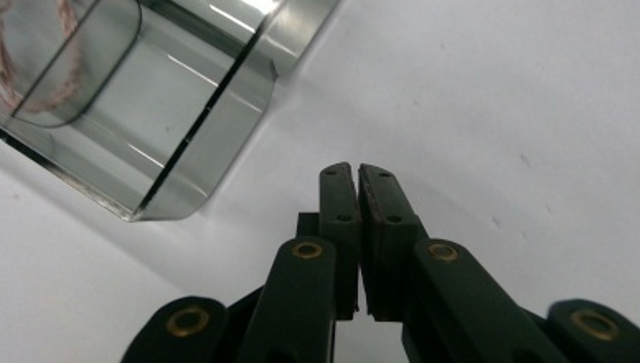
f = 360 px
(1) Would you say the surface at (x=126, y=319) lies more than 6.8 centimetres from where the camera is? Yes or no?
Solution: Yes
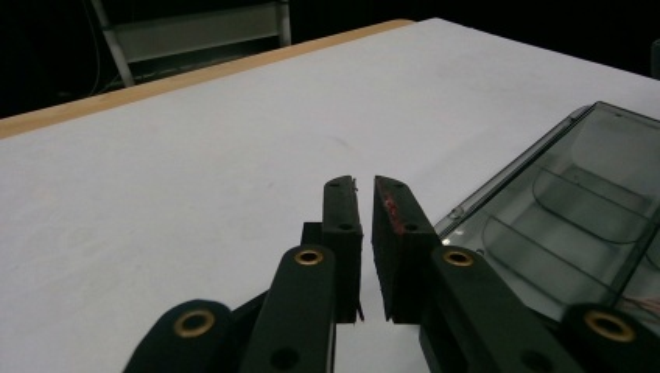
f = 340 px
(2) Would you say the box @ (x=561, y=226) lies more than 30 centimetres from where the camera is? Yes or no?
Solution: No
